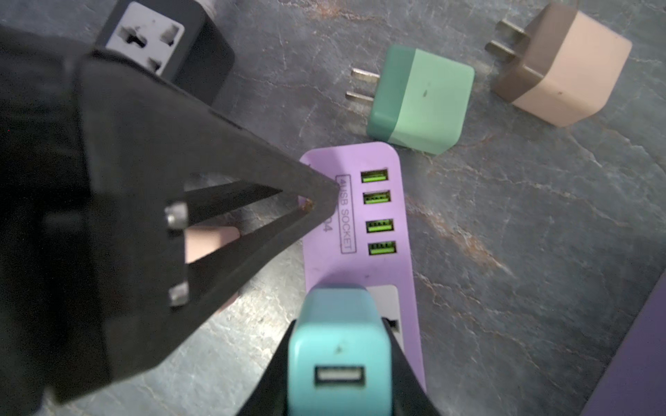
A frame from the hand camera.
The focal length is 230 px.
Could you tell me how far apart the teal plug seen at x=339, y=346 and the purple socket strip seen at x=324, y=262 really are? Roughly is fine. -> approximately 4 cm
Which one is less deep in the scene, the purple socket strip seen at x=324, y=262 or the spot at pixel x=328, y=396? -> the spot at pixel x=328, y=396
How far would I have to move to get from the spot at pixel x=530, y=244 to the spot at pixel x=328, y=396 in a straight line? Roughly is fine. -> approximately 14 cm
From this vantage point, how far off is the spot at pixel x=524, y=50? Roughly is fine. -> approximately 12 cm
